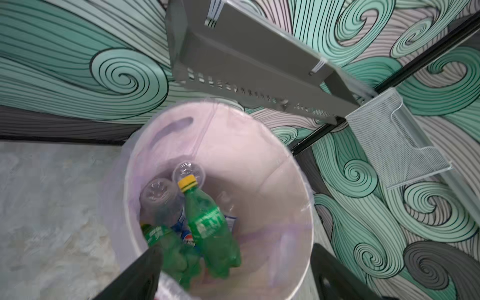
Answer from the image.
Question: How far to the side of the end effector does the yellow-capped green bottle located at x=207, y=228 lie? Tell me briefly.
Answer: About 1.8 inches left, I think.

Question: Along the gripper's pointing direction, how far is the fingertip plane from the yellow-capped green bottle located at x=207, y=228? Tell me briefly.
Answer: Around 5.5 inches forward.

